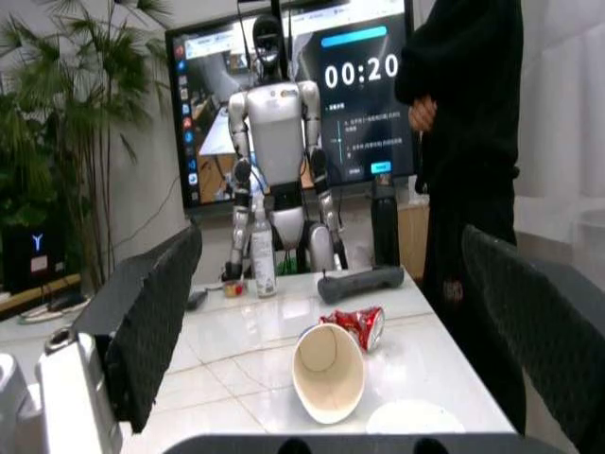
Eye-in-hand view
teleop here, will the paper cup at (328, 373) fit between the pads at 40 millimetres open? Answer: No
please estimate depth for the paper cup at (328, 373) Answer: 391 millimetres
